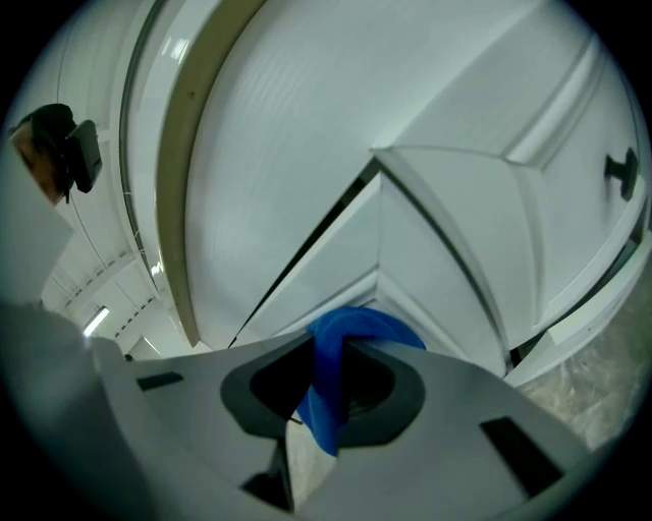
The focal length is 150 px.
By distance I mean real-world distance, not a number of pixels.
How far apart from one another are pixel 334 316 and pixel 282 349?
40 mm

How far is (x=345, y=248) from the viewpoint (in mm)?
78

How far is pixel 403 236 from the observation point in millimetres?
66

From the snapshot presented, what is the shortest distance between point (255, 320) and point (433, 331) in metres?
0.174

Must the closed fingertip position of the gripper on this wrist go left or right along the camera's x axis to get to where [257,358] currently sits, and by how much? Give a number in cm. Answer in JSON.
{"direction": "left", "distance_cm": 2.7}

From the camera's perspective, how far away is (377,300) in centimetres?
9.3

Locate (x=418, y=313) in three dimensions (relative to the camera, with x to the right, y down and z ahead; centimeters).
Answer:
(6.2, 3.9, 9.2)

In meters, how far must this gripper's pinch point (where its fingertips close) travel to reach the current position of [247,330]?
0.139

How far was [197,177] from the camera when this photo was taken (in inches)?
2.87

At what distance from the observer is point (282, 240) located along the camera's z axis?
8.5 cm

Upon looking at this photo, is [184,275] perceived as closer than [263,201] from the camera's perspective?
No

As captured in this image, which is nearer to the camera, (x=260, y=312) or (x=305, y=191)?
(x=305, y=191)

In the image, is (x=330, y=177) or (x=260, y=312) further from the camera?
(x=260, y=312)

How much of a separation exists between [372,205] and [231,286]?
0.136m

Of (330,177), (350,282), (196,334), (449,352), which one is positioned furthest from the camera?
(196,334)

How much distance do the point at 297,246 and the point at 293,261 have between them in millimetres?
11

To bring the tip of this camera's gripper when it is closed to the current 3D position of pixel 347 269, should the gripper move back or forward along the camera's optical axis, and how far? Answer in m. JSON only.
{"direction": "back", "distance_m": 0.022}

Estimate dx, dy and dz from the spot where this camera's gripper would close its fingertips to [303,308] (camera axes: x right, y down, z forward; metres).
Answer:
(-0.012, -0.011, 0.011)

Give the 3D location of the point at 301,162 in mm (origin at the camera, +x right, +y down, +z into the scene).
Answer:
(-11, -40, 59)

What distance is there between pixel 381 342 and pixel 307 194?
0.096m

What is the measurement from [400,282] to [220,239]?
4.83 inches

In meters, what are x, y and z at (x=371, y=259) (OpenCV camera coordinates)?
(0.023, 0.002, 0.078)

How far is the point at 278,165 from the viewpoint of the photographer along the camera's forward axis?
62 millimetres

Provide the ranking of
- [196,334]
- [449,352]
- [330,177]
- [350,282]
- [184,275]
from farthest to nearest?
[196,334] → [184,275] → [449,352] → [350,282] → [330,177]

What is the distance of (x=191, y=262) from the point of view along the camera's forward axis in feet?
0.420

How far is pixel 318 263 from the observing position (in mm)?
87

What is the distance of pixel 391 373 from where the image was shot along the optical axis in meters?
0.053
